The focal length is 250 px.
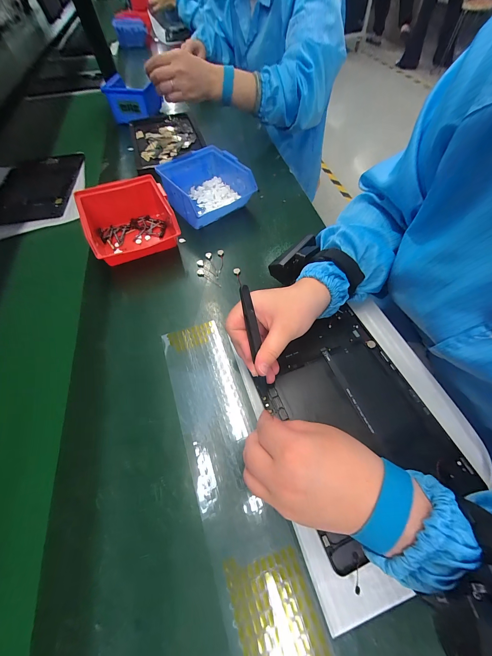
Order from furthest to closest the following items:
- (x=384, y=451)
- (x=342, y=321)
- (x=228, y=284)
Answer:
(x=228, y=284), (x=342, y=321), (x=384, y=451)

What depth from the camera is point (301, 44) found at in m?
0.470

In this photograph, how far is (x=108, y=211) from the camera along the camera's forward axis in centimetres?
41.8

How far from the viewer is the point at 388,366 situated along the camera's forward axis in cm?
28.5

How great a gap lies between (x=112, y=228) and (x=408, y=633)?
0.571 m

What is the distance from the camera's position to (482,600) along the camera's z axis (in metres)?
0.130

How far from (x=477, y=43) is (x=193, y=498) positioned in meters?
0.417

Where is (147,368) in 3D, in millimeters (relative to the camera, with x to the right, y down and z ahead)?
(-118, 48, 302)

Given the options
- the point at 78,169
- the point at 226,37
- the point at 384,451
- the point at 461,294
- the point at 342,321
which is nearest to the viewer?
the point at 461,294

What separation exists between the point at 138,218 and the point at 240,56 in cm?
56.4

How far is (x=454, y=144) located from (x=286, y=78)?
17.62 inches

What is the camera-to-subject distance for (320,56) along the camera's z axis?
488mm

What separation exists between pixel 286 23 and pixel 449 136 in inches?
21.01

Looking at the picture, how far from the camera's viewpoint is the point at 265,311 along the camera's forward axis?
0.250 metres

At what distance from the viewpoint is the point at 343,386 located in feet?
0.917

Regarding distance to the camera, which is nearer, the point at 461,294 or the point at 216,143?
the point at 461,294

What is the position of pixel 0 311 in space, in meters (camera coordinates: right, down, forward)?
(-0.387, -0.026, 0.397)

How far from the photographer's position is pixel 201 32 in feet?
2.116

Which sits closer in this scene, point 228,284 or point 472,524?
point 472,524

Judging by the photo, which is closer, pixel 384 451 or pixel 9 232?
pixel 384 451

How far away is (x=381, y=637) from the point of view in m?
0.184

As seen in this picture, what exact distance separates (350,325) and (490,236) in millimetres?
156

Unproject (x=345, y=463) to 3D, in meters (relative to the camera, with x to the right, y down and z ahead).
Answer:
(0.070, 0.095, 0.177)
